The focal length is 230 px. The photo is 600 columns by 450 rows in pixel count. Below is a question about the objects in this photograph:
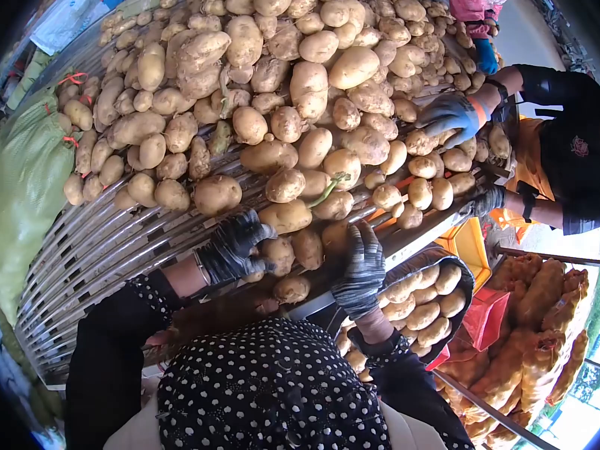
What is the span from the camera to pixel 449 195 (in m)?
0.412

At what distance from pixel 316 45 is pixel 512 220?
0.823m

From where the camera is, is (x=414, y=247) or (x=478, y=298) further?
(x=478, y=298)

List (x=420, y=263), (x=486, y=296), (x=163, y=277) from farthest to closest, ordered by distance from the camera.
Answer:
(x=486, y=296), (x=420, y=263), (x=163, y=277)

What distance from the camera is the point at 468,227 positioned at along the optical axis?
75.4 centimetres

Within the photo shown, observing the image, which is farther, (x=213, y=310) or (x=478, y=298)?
(x=478, y=298)

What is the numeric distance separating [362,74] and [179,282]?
424mm

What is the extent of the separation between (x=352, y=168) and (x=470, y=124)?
27.5 cm

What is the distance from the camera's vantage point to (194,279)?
30.9cm

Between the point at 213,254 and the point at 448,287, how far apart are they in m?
0.585

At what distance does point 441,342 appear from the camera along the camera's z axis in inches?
21.65

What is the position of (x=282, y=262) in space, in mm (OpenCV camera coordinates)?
(-29, 60, 367)

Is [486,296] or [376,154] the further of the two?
[486,296]

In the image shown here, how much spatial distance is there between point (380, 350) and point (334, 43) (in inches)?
19.60

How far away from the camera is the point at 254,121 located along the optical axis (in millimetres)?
316

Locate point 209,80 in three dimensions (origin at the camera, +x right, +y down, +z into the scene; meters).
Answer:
(-0.146, -0.225, 0.289)

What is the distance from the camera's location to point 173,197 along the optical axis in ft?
1.120

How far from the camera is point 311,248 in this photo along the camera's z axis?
374mm

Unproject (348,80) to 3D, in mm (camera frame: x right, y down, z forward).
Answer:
(75, -234, 312)

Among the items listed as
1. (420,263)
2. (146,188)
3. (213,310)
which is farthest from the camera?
(420,263)

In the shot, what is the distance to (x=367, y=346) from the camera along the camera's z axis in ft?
1.152

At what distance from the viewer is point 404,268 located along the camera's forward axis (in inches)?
19.85

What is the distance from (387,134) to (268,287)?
14.27 inches
